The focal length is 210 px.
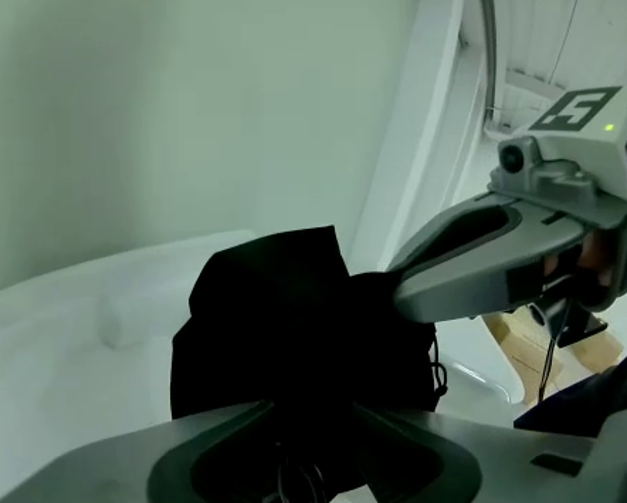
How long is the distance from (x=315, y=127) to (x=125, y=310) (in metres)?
0.669

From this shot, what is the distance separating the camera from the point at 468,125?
4.860 feet

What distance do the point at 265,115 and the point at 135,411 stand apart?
0.613m

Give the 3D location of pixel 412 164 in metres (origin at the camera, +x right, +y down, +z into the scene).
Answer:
(0.448, -0.414, 0.940)

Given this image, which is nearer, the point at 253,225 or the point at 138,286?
the point at 138,286

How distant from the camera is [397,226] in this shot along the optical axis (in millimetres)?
1088

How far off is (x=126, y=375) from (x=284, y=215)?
59.4cm

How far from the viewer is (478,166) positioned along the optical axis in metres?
2.843

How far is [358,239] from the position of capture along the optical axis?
112.7 centimetres

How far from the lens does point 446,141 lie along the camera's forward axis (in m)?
1.568

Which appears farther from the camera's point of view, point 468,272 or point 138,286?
point 138,286

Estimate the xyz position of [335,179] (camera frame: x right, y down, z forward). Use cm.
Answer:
(8.3, -27.7, 82.5)

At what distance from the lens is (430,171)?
5.447 feet

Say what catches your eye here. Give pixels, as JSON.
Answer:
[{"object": "drawstring", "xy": [298, 480]}]

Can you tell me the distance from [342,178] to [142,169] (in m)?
0.689

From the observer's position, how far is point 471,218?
0.407 feet

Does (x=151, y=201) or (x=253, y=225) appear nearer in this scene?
(x=151, y=201)

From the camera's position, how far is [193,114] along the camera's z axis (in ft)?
1.207
